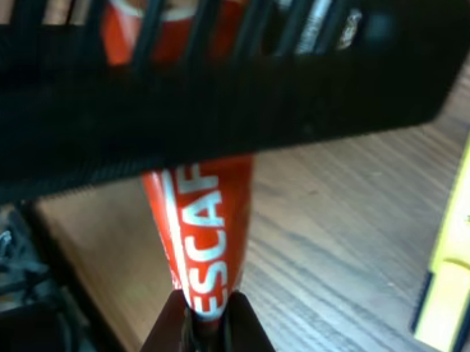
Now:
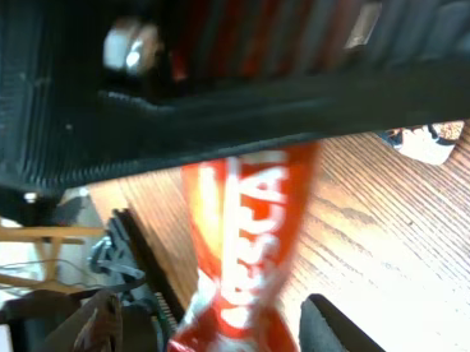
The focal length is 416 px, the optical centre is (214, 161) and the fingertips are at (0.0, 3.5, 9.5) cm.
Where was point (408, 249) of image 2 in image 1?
[310, 217]
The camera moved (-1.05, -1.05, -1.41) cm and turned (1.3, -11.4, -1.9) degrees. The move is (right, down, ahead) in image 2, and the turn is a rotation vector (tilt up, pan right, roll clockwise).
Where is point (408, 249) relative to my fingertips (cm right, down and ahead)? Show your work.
In image 1: (310, 217)
Lens distortion: small
Without the rotation = (310, 217) rotated by (-1.3, 11.4, 1.9) degrees = (401, 236)
Shift in y = 236 − 249 = -13 px
Pixels from centre = 236 − 161 = 75 px
Depth = (focal length × move down − pixels from centre × move ahead) / shift = (416 × (-1.05) − 75 × (-1.41)) / (-13) = (-436.8 − (-105.75)) / (-13) = -331.05 / (-13) = 25.5 cm
Right of the camera = (x − centre x) × depth / focal length = (408 − 214) × 25.5 / 416 = 11.9 cm
Down from the camera = (y − centre y) × depth / focal length = (249 − 161) × 25.5 / 416 = 5.4 cm
Offset = (right, down, depth) − fingertips = (11.9, 5.4, 25.5) − (0.0, 3.5, 9.5) = (11.9, 1.9, 16.0) cm
Would closing now pinch that exact spot? no
